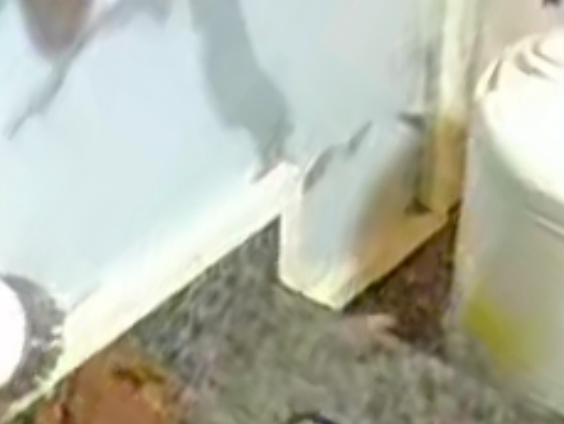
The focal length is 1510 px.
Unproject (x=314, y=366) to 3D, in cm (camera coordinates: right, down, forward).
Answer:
(2.0, 9.4, 93.0)

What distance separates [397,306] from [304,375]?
0.853 ft

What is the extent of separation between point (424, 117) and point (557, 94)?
0.25 meters

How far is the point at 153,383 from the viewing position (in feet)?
2.84

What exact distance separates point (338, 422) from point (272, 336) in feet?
0.24

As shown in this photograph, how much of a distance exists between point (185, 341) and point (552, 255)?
22.2 centimetres

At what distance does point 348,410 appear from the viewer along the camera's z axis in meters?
0.90

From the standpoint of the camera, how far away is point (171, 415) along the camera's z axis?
0.86 meters

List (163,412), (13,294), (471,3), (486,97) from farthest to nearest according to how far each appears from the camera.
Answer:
(471,3) > (486,97) > (163,412) > (13,294)

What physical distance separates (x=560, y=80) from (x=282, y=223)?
0.718ft

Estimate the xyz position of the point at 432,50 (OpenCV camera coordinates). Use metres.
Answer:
(0.116, -0.125, 1.159)

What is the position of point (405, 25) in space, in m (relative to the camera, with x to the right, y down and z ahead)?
(0.096, -0.146, 1.174)

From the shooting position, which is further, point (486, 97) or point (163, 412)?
point (486, 97)

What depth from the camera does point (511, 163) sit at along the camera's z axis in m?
0.90

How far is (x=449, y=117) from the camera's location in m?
1.17

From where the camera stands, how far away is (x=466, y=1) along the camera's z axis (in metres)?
1.12

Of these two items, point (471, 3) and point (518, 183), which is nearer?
point (518, 183)

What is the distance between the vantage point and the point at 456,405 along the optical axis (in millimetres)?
885

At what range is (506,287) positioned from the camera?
0.95 metres

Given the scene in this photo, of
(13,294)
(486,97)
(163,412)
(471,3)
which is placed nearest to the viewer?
(13,294)

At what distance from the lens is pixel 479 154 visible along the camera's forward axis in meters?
0.95

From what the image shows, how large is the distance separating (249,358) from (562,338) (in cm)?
19.0
